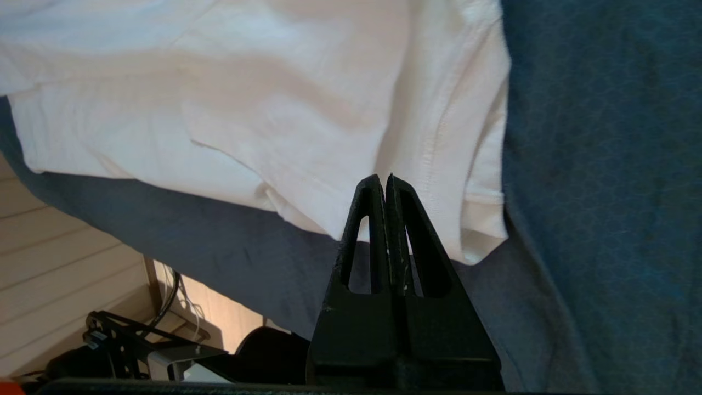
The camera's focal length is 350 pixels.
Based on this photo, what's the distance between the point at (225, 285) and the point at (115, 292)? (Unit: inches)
59.5in
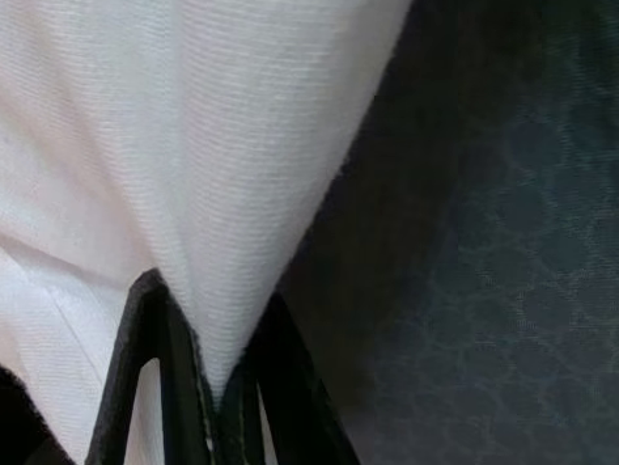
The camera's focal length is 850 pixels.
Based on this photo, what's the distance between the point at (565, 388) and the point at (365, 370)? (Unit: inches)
1.4in
